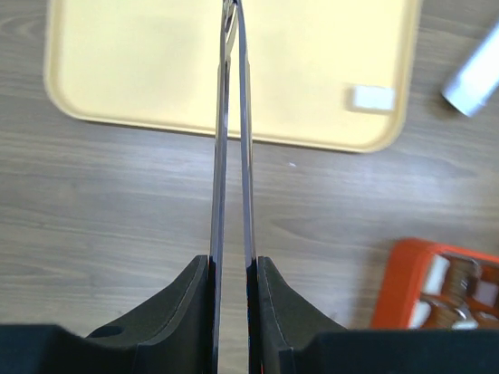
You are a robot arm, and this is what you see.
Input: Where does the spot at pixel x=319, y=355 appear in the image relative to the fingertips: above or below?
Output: below
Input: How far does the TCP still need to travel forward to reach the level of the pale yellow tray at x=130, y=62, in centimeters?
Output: 22.2
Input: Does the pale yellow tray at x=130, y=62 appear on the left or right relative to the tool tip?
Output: left
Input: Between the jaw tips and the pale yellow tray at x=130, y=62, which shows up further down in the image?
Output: the jaw tips
